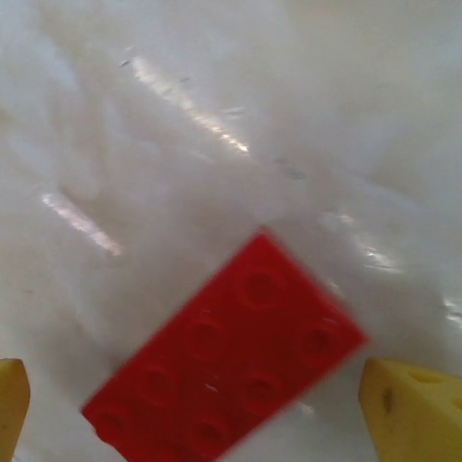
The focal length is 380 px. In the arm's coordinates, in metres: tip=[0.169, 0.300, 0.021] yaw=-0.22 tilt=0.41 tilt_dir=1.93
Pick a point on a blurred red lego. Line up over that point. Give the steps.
Blurred red lego: at (226, 351)
Spot straight below the gripper: (195, 378)
Error right in the image ~ 0.009 m
Error up in the image ~ 0.011 m
Image right, in the arm's axes = (cos(yaw), sin(yaw)) = (cos(-0.22), sin(-0.22)) = (0.976, -0.218)
Image up, in the arm's axes = (-sin(yaw), cos(yaw)) = (0.218, 0.976)
Move = error right * image right + error up * image up = 0.009 * (0.976, -0.218) + 0.011 * (0.218, 0.976) = (0.011, 0.009) m
Target = tip + move = (0.169, 0.300) + (0.011, 0.009) = (0.180, 0.309) m
Length of the move = sqrt(0.011**2 + 0.009**2) = 0.014 m
Already lined up (within 0.02 m)? 0.014 < 0.02, so yes
